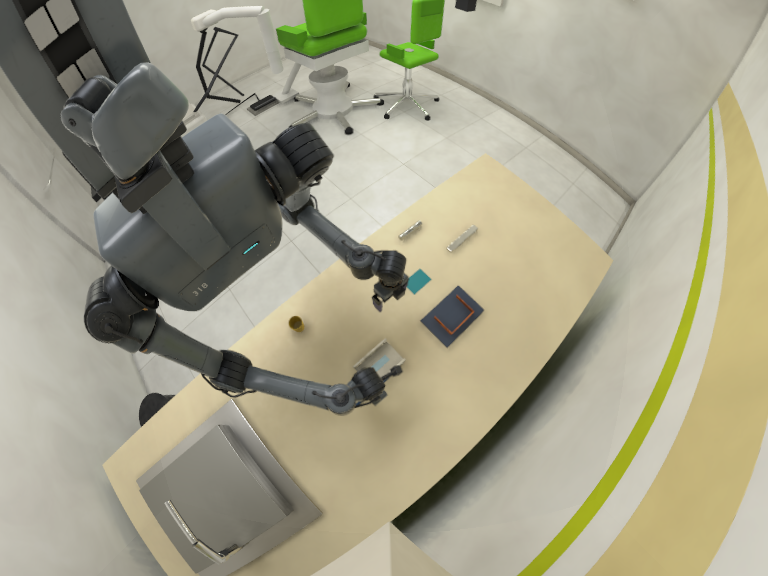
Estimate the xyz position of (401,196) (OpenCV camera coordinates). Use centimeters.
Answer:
(14.3, -74.6, 247.5)

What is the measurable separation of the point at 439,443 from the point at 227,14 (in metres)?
3.06

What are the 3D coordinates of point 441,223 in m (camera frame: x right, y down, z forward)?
(0.246, -0.275, 1.302)

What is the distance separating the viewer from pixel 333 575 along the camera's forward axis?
248mm

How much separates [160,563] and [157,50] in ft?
15.37

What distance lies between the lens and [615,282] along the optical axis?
144.0cm

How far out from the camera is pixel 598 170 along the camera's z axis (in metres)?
2.60

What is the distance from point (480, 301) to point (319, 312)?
2.003ft

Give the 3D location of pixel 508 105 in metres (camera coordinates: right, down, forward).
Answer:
(1.425, -2.089, 2.966)

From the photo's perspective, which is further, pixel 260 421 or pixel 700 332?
pixel 260 421

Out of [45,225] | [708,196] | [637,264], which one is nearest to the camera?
[708,196]

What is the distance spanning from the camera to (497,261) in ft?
4.03

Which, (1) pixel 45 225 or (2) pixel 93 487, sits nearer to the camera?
(2) pixel 93 487

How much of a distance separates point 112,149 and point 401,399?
1020 millimetres

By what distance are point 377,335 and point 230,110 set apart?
11.598 feet

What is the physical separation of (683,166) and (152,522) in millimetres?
3599

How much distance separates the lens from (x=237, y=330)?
202.7 cm

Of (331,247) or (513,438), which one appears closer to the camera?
(331,247)

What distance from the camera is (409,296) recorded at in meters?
1.17

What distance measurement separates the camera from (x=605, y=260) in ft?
4.04

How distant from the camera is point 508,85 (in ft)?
9.14

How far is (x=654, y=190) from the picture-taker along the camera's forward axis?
1.89 metres

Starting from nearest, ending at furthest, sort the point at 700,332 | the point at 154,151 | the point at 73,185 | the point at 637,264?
the point at 154,151 → the point at 700,332 → the point at 637,264 → the point at 73,185
